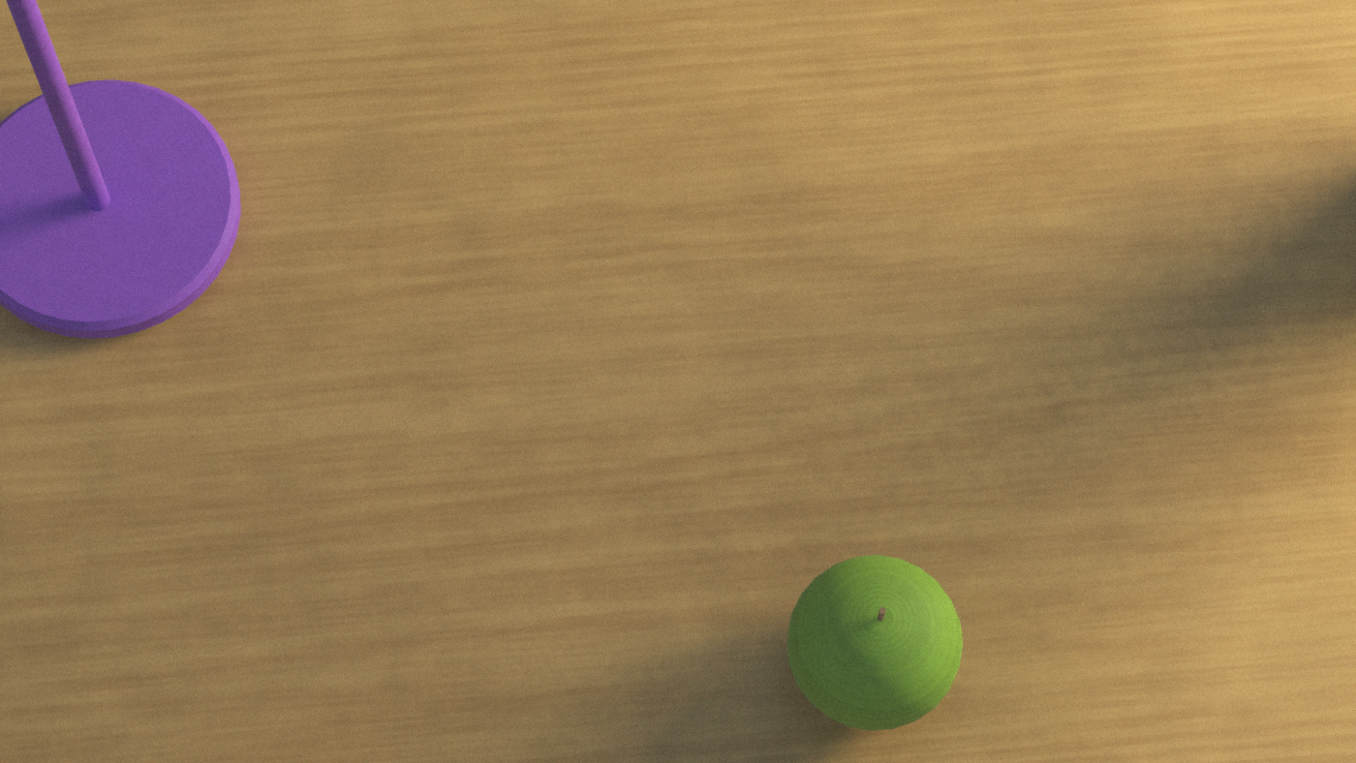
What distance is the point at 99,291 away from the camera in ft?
4.18

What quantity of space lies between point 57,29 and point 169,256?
0.13 meters

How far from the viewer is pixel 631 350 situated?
1.28 meters

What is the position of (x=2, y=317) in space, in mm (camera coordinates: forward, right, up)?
(1284, -287, 27)

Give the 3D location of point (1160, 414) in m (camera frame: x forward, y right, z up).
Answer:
(1.273, 0.204, -0.014)

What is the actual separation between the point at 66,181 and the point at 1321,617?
0.56 metres

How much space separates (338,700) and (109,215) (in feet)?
0.77

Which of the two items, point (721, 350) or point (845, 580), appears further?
point (721, 350)

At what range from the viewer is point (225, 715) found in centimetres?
121.9

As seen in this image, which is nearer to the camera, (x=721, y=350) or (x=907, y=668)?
(x=907, y=668)

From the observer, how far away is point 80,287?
1274 mm

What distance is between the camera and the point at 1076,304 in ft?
4.24

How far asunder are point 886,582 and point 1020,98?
0.26 meters

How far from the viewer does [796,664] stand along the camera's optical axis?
3.900 feet

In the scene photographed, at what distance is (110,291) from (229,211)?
6.1cm

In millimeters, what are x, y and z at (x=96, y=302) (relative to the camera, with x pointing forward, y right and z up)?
(1272, -245, 33)

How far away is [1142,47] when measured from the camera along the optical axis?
133.9 cm

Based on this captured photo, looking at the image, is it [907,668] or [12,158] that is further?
[12,158]

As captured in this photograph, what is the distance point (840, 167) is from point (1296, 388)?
217 millimetres

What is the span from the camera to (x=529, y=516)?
4.110 feet

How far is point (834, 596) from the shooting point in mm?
1179
